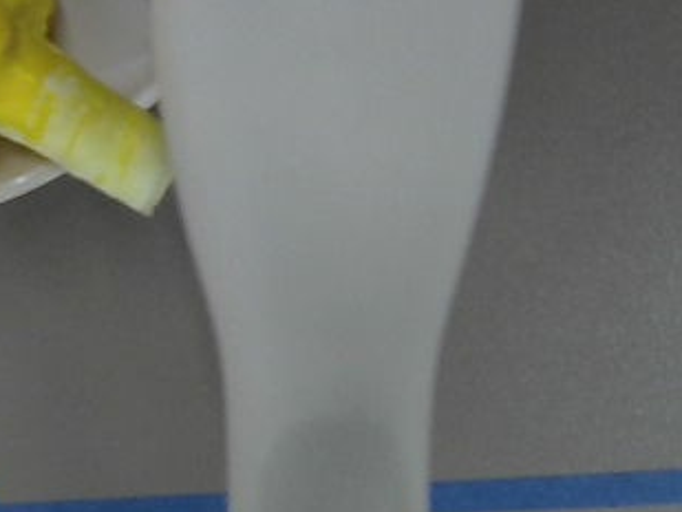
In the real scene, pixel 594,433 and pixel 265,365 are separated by 12.9 cm, point to point.
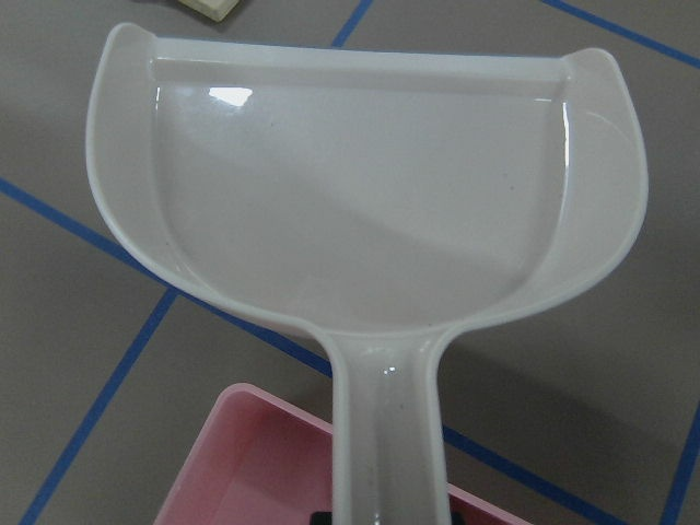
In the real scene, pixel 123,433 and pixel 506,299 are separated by 30.0 cm, point to point.
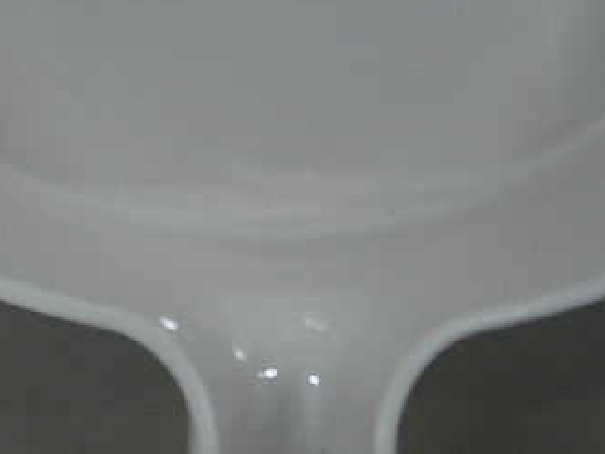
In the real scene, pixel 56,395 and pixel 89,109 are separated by 6.4 cm, point to point.
